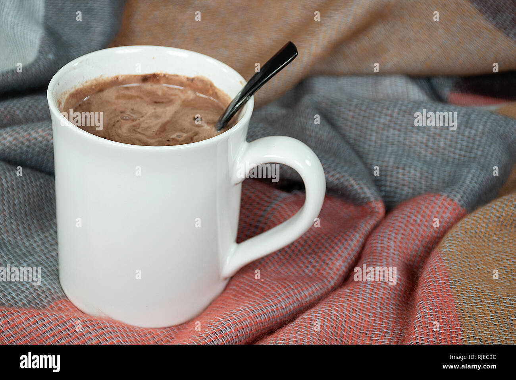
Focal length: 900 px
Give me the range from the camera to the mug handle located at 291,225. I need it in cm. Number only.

38.7

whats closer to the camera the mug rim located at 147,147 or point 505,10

mug rim located at 147,147

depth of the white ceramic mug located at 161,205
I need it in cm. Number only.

35.4

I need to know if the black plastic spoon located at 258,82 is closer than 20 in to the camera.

yes

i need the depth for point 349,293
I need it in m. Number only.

0.398

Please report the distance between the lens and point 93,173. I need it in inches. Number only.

13.7

